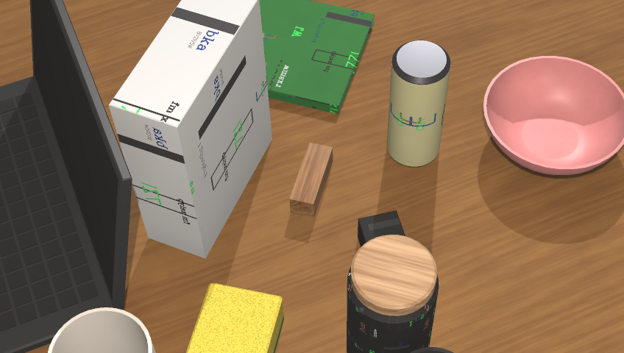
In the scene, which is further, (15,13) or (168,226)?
(15,13)

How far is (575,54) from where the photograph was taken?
1078 millimetres

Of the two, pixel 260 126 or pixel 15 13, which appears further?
pixel 15 13

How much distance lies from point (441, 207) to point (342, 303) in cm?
14.3

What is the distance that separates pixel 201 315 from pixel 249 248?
10.4cm

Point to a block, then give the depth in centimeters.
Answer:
(311,180), 96.1 centimeters

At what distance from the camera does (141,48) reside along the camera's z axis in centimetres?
109.9

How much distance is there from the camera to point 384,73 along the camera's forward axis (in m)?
1.07

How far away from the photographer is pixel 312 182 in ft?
3.15

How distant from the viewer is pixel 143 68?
2.671 ft

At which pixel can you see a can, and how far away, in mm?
(417,102), 911 mm

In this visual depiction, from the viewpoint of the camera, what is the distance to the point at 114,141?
0.78 metres

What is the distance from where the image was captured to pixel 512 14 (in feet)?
3.66

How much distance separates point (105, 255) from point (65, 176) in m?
0.14

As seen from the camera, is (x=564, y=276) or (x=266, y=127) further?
(x=266, y=127)

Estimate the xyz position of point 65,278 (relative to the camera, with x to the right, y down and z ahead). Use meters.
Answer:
(-0.226, 0.093, 0.918)

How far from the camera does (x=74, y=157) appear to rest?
0.93 meters

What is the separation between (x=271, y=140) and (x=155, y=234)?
0.527 ft

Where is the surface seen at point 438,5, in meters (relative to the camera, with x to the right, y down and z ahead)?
(0.143, -0.192, 1.126)
